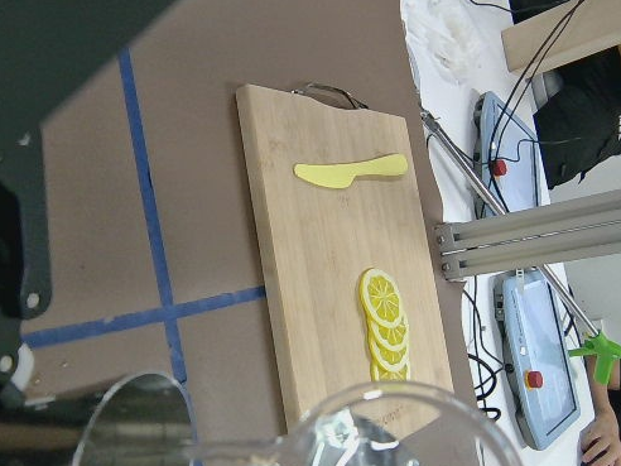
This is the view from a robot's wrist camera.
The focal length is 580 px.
depth of the surface at (550,289):
112.0 cm
depth of the surface at (303,51):
57.7 cm
depth of the surface at (616,302):
234.1 cm
depth of the surface at (87,126):
39.3 cm
